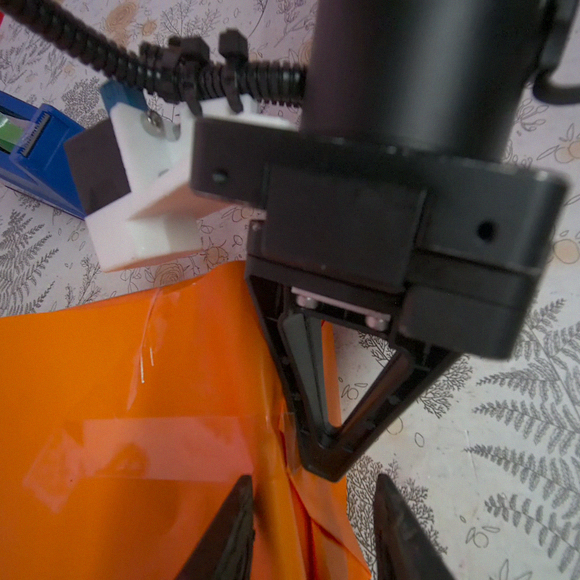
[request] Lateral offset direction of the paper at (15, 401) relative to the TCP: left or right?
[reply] left
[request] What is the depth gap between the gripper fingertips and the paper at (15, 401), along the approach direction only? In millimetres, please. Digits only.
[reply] 41
